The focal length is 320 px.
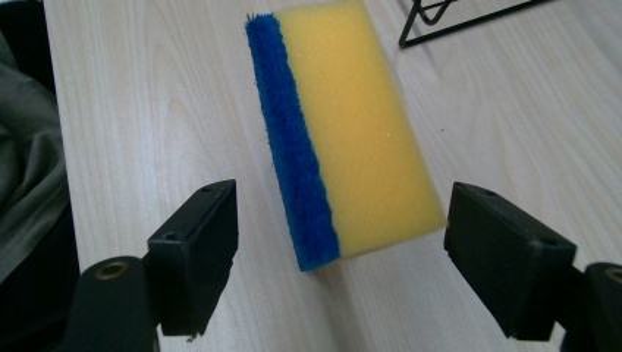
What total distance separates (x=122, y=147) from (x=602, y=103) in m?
0.305

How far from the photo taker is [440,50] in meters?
0.215

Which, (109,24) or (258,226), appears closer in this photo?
(258,226)

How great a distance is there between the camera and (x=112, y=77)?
0.206 metres

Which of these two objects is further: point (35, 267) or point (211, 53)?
point (35, 267)

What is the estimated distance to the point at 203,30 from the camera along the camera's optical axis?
0.712 feet

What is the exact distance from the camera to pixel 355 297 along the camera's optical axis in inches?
6.71

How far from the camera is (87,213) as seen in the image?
0.593 ft

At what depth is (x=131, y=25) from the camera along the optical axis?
217 millimetres

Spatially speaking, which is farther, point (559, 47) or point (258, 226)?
point (559, 47)

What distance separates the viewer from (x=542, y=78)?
0.211 meters

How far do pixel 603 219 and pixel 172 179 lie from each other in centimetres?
25.2

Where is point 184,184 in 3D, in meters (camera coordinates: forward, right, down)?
(0.186, -0.074, 0.005)

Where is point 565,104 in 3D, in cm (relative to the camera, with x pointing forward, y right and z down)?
(20.5, 16.6, -4.6)

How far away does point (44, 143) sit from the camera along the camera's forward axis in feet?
0.947

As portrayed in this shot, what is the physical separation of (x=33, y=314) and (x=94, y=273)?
275mm

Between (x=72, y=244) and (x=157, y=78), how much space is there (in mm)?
172
